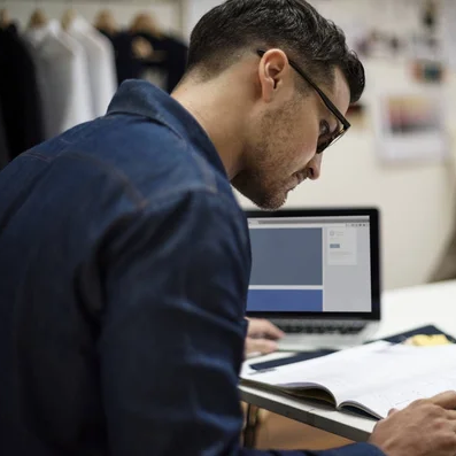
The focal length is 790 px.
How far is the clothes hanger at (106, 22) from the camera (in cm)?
276.4
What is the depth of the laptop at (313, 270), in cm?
168.0
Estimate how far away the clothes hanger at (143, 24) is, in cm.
282.6
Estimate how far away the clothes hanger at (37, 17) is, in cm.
263.7
